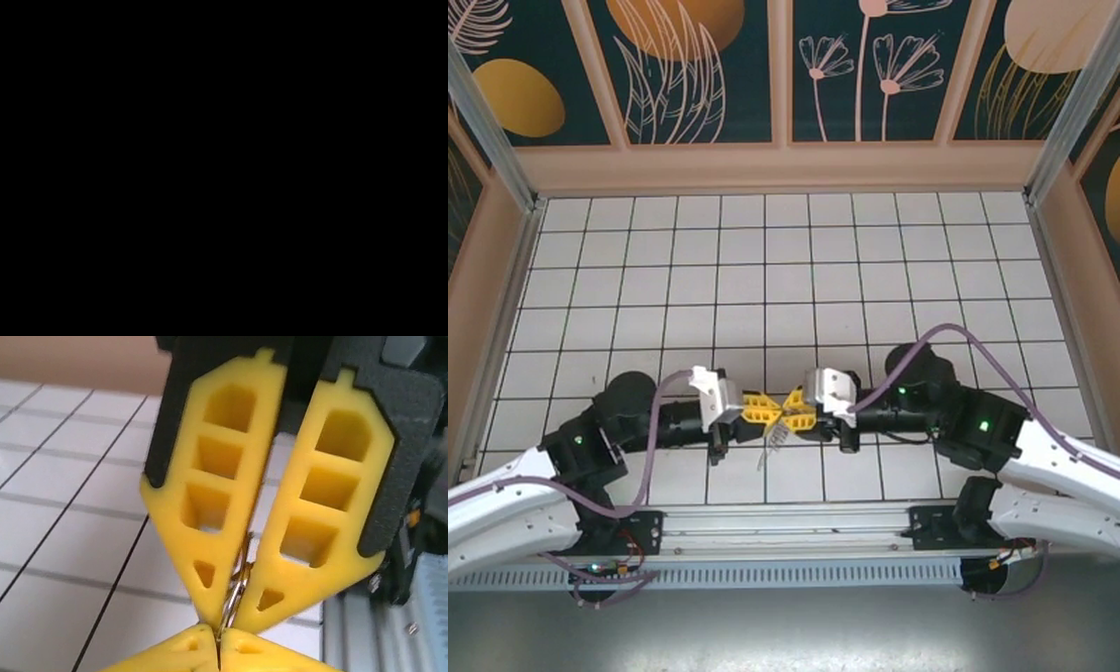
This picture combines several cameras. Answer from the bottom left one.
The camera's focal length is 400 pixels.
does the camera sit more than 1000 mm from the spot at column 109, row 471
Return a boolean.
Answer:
False
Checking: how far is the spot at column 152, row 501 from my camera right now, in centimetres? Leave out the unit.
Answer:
9.5
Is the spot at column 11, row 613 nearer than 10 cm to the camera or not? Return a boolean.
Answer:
False
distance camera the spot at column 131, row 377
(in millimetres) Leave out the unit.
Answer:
734
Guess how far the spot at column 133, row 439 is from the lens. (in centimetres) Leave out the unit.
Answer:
58.5
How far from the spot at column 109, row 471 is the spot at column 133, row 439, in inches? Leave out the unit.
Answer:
3.2
